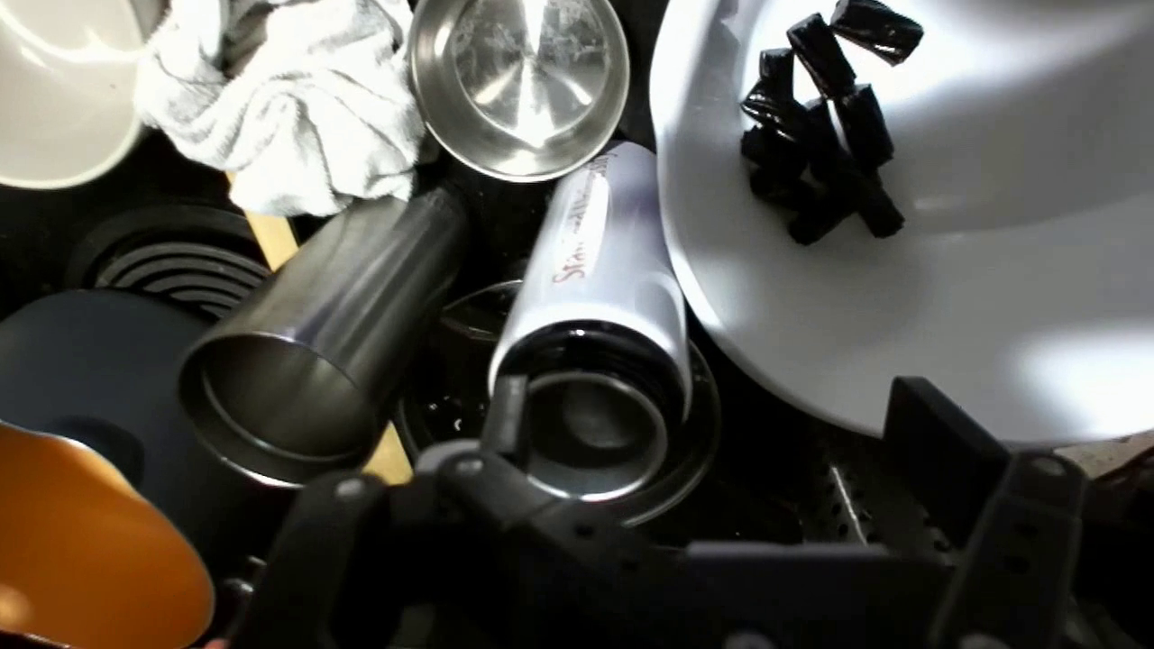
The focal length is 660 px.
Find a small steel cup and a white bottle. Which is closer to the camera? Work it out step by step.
Small steel cup: pixel (521, 89), depth ≈ 35.7 cm
White bottle: pixel (599, 248), depth ≈ 26.0 cm
Comparison: 26.0 < 35.7
Closer: white bottle
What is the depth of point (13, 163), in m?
0.33
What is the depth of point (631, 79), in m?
0.35
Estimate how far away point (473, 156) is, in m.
0.35
